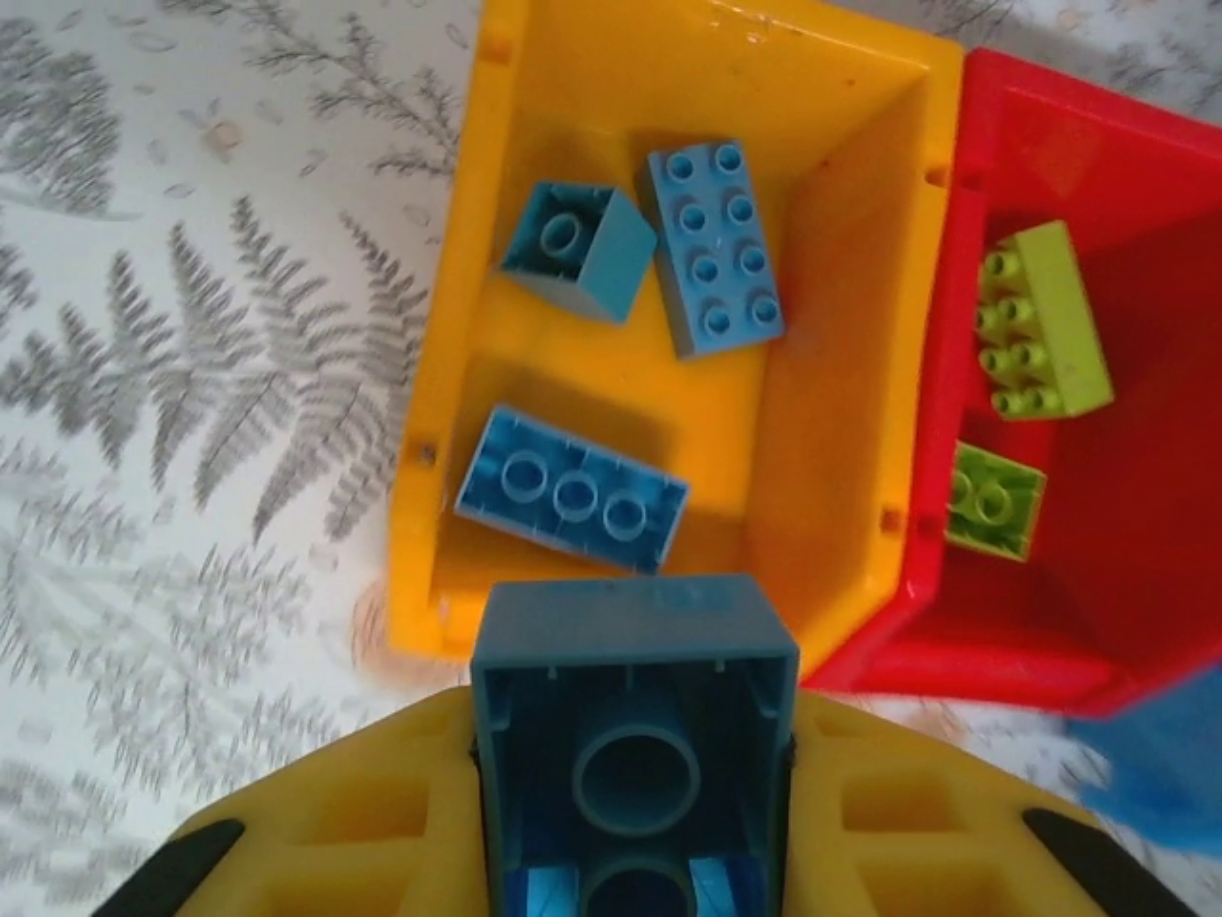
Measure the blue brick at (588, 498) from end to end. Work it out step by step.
Real size ≈ 6.3 cm
Edges: (474, 457), (675, 530)
Size in the image = √((675 - 474)² + (530 - 457)²) = 214 px
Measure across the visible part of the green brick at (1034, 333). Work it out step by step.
Real size ≈ 6.3 cm
Edges: (1008, 238), (1057, 416)
Size in the image = √((1057 - 1008)² + (416 - 238)²) = 185 px
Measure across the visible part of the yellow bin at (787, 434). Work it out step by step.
Real size ≈ 11.7 cm
Edges: (434, 304), (919, 365)
Size in the image = √((919 - 434)² + (365 - 304)²) = 489 px
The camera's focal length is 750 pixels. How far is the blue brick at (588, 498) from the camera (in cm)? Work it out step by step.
Depth = focal length · real size / size in the image = 750 · 6.3 / 214 = 22.1 cm
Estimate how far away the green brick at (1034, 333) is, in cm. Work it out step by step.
Depth = focal length · real size / size in the image = 750 · 6.3 / 185 = 25.5 cm
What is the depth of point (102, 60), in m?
0.213
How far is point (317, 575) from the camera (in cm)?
22.5
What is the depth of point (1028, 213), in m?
0.249
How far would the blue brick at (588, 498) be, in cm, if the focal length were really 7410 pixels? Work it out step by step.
Depth = focal length · real size / size in the image = 7410 · 6.3 / 214 = 218.1 cm
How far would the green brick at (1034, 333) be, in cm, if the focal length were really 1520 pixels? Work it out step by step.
Depth = focal length · real size / size in the image = 1520 · 6.3 / 185 = 51.8 cm
